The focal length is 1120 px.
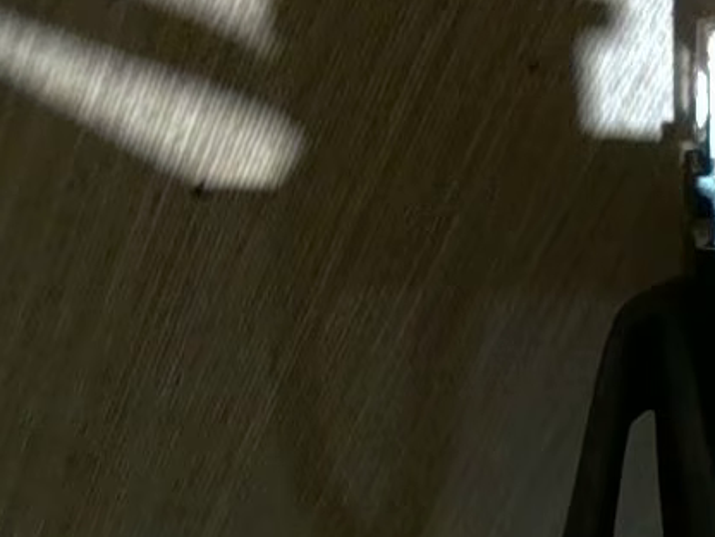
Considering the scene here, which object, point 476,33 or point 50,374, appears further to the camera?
point 50,374

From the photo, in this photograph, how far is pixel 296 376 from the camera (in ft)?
0.410

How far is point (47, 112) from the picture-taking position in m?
0.124

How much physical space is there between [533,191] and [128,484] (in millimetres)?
59

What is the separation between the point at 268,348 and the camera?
125mm

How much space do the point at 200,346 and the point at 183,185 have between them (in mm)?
18

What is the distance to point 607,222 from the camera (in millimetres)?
111

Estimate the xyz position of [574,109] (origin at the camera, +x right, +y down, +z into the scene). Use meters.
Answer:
(0.021, -0.015, 0.108)

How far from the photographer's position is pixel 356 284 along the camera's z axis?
0.120 meters

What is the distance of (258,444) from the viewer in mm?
129

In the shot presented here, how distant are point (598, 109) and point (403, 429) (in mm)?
42

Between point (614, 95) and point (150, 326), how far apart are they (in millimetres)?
55

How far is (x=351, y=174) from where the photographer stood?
0.116 m

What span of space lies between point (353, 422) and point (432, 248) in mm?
23

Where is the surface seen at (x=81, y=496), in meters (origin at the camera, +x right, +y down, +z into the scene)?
(-0.031, 0.027, 0.137)

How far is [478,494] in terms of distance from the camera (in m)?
0.125

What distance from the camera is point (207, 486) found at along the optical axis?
5.24 inches

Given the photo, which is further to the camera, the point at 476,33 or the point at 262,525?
the point at 262,525

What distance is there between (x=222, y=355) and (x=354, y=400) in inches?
0.58

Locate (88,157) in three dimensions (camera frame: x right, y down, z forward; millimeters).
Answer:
(-26, -11, 124)
